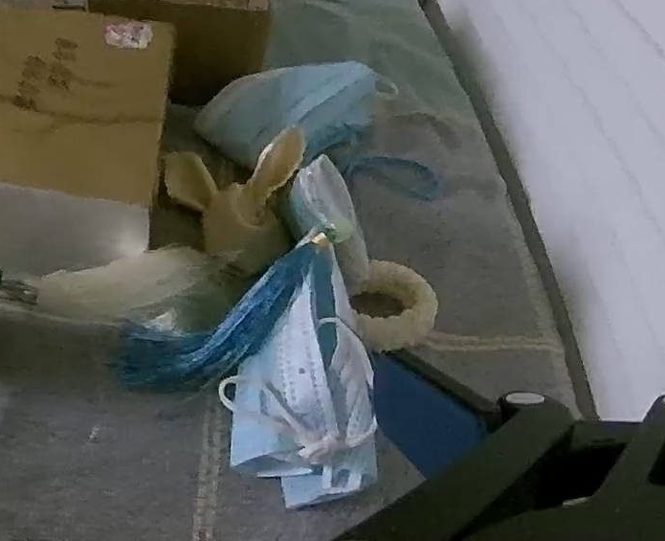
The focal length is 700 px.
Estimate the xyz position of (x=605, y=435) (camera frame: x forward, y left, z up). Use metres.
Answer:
(0.093, -0.039, -0.023)

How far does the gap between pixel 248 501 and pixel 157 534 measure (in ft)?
0.11

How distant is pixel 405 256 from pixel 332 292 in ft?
0.31

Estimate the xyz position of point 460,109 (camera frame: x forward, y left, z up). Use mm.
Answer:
(421, -80, 94)

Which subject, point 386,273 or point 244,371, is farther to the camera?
point 386,273

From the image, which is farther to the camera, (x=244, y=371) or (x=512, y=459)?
(x=244, y=371)

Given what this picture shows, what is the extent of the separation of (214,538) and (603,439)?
0.16 m

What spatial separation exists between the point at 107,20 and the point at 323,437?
0.21 metres

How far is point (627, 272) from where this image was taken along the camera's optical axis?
295 mm

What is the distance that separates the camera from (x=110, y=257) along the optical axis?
0.25 metres

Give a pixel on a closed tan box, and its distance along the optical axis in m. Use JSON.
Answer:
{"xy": [48, 115], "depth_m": 0.246}

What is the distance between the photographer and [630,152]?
0.976 ft

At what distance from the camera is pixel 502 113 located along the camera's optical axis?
0.43 metres

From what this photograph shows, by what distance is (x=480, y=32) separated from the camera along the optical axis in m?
0.47

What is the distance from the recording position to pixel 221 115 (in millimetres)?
338

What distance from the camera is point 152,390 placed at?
0.823 feet

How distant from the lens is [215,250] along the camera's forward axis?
0.29 meters
